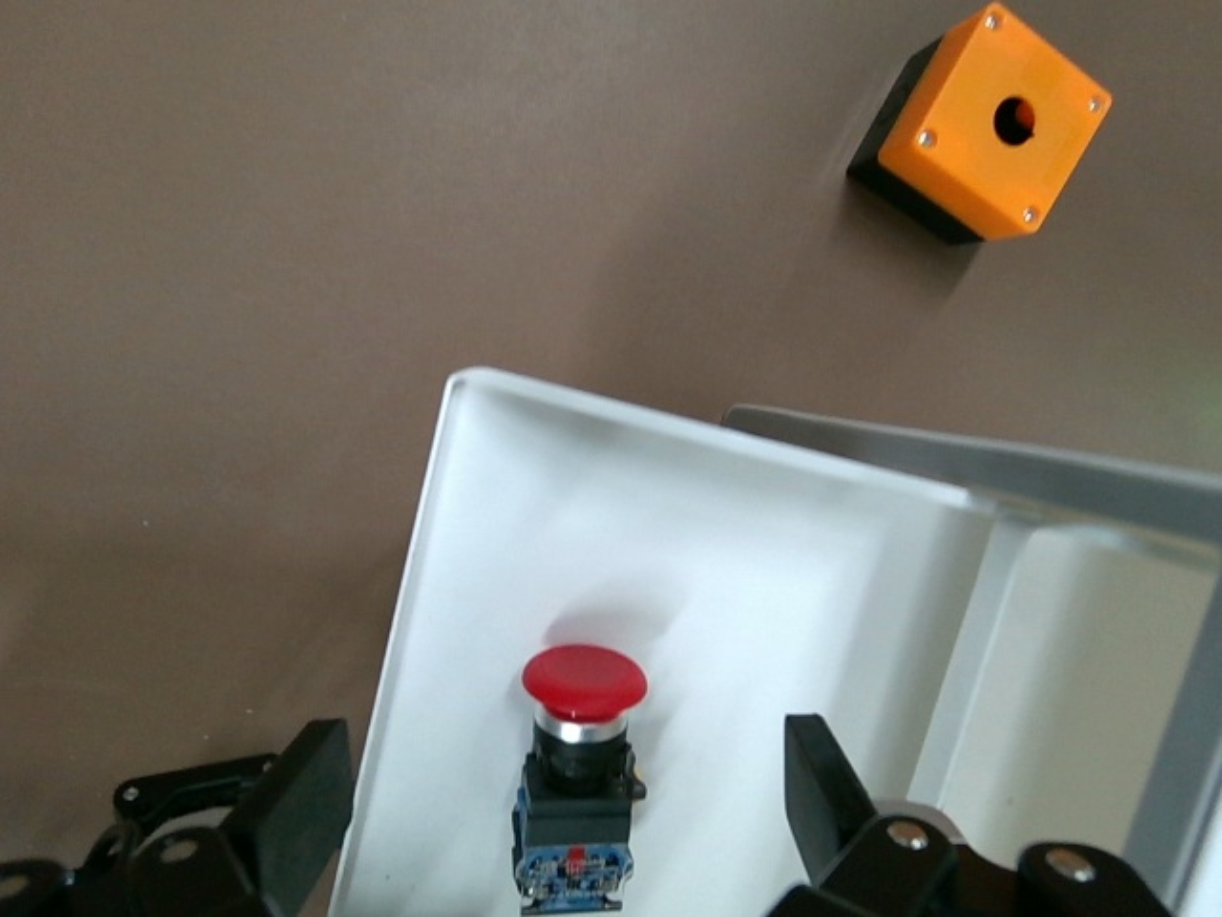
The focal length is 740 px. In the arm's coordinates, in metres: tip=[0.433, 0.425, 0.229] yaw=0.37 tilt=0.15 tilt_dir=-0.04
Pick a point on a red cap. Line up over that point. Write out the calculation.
Red cap: pixel (583, 682)
Where the gripper would land: (547, 614)
Offset right in the picture ≈ 0.009 m
Offset up in the picture ≈ -0.015 m
Picture right, in the arm's axes = (cos(yaw), sin(yaw)) = (cos(0.37), sin(0.37)) = (0.932, 0.362)
Picture up, in the arm's axes = (-sin(yaw), cos(yaw)) = (-0.362, 0.932)
Move = offset right * picture right + offset up * picture up = 0.009 * (0.932, 0.362) + (-0.015) * (-0.362, 0.932) = (0.014, -0.011) m
New position = tip + move = (0.433, 0.425) + (0.014, -0.011) = (0.447, 0.414) m
Length of the move = sqrt(0.014^2 + (-0.011)^2) = 0.018 m
Lined up already (within 0.02 m)? 0.018 < 0.02, so yes
